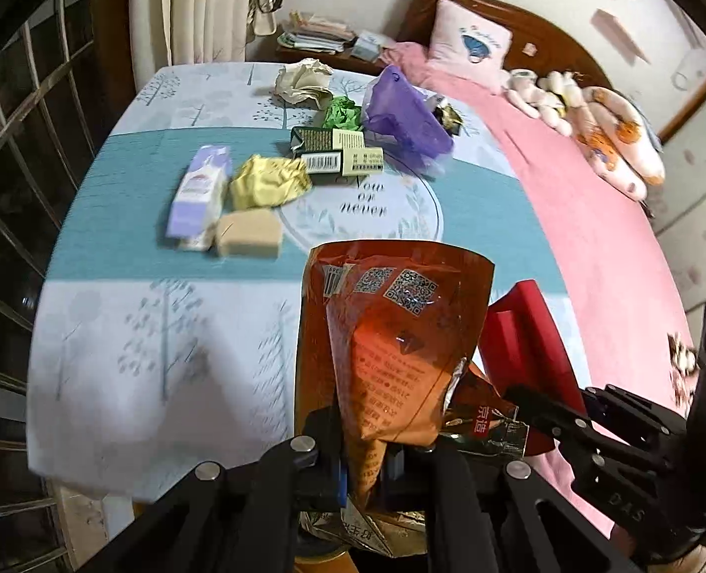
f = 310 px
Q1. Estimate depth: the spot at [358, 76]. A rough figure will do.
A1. 489 mm

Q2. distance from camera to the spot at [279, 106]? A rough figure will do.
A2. 382 mm

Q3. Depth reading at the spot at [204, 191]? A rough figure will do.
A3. 243 mm

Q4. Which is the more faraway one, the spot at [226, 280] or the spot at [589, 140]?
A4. the spot at [589, 140]

